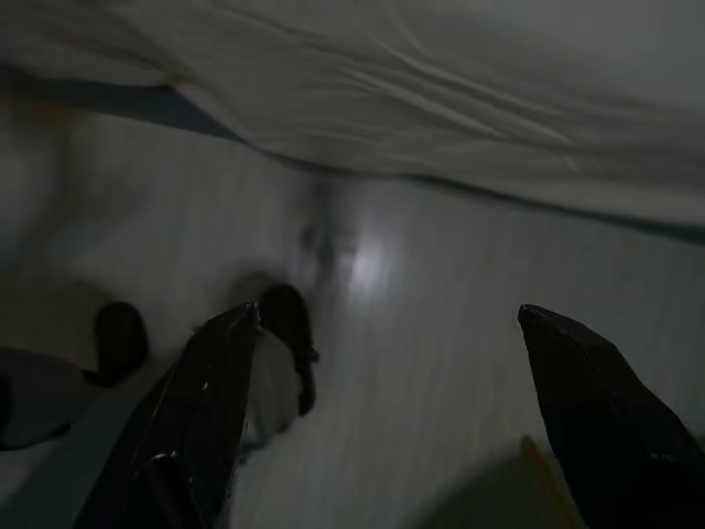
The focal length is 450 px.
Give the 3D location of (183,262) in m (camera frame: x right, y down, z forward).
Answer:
(-0.237, 0.005, 0.621)

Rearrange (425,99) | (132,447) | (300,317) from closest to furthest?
(132,447)
(425,99)
(300,317)

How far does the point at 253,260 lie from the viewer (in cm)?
63.0

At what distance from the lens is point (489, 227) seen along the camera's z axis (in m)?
0.671

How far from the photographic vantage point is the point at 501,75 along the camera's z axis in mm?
257

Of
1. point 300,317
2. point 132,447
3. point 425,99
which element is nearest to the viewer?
point 132,447

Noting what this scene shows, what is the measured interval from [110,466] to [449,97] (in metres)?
0.260

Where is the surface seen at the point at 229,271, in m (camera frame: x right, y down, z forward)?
(-0.174, 0.017, 0.628)

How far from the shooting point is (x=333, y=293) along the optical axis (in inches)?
25.44

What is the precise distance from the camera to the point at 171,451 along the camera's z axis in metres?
0.067

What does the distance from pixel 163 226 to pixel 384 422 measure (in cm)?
42.6

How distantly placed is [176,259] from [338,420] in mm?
328

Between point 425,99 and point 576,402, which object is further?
point 425,99

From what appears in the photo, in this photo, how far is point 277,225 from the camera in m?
0.631

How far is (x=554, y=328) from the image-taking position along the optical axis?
0.095 m

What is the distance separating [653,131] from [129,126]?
60.2 centimetres

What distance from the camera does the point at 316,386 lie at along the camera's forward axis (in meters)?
0.652

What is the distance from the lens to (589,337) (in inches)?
3.55

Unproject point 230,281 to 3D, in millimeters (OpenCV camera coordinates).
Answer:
(-172, 31, 629)

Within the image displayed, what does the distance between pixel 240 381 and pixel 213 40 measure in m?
0.230

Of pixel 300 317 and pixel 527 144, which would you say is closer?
pixel 527 144

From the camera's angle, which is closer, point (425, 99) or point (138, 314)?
point (425, 99)

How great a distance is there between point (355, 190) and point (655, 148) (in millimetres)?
395
